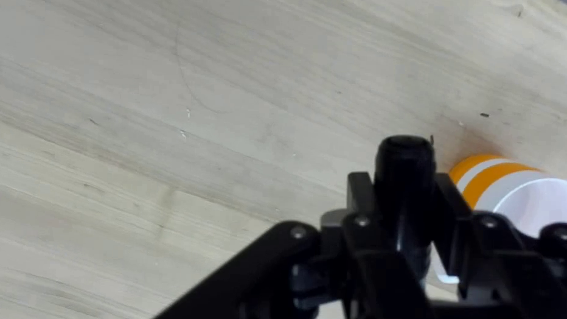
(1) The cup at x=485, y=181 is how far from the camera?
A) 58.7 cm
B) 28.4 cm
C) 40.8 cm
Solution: B)
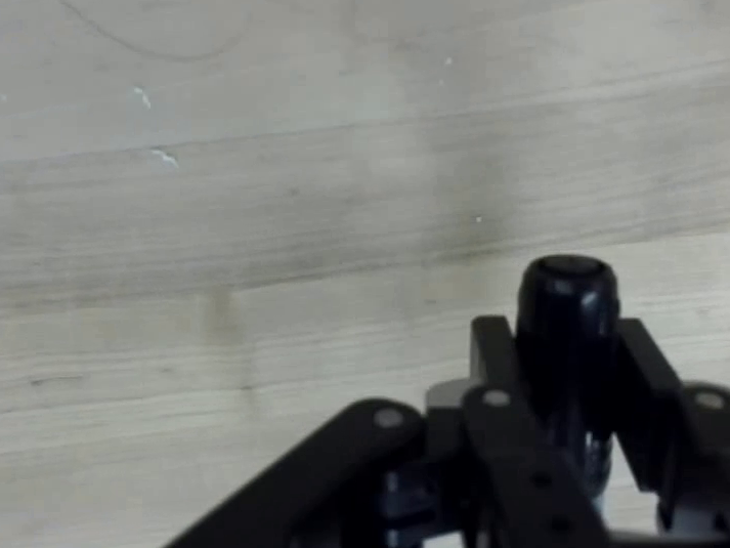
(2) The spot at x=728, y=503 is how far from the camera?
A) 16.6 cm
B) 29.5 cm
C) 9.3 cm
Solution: C)
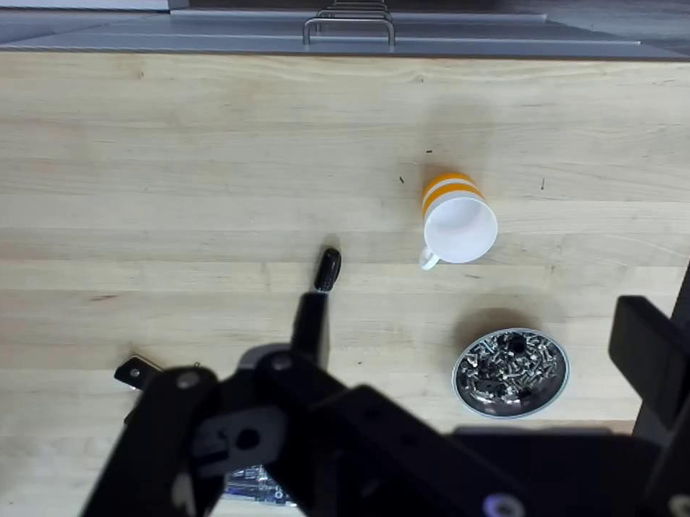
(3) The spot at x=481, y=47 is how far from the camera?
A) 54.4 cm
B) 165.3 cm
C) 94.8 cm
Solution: A)
